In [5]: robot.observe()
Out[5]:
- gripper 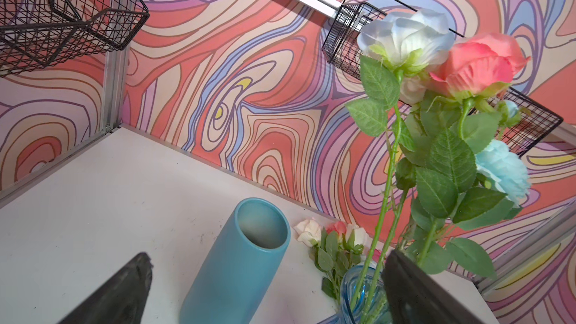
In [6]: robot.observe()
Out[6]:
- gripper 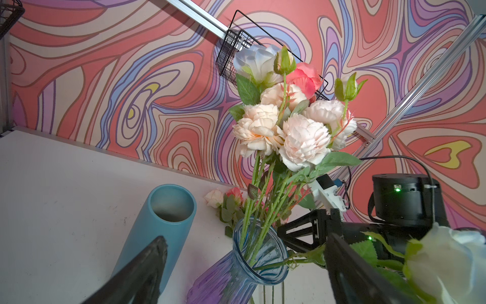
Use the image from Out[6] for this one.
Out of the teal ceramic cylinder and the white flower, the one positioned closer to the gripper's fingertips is the white flower.
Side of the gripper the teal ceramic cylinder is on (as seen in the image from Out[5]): left
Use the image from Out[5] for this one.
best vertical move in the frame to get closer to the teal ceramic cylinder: down
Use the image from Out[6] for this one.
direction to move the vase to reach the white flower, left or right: right
